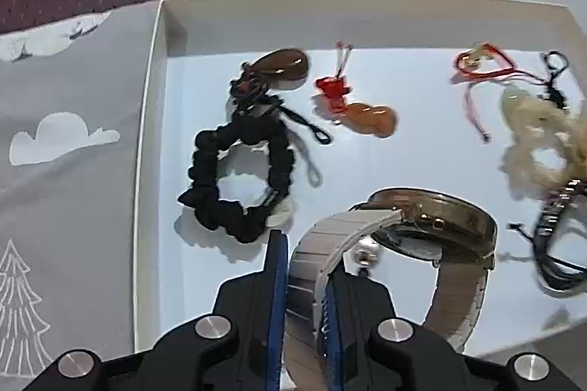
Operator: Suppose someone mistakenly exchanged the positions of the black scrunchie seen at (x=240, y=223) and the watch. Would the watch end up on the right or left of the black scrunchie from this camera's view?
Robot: left
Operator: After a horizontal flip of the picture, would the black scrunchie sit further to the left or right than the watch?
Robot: right
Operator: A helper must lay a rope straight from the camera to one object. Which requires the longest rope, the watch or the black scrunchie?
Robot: the black scrunchie
